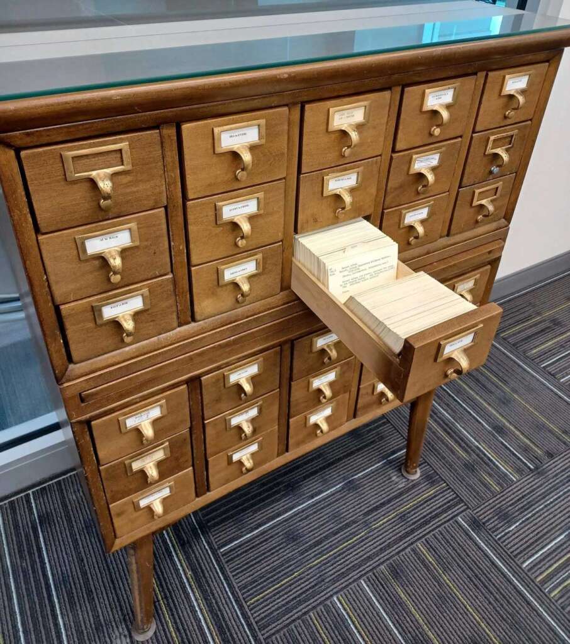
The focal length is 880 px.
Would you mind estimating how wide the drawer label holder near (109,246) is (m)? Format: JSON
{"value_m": 0.074}
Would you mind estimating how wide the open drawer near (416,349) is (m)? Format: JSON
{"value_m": 0.160}
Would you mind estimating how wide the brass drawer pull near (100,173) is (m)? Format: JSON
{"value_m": 0.078}
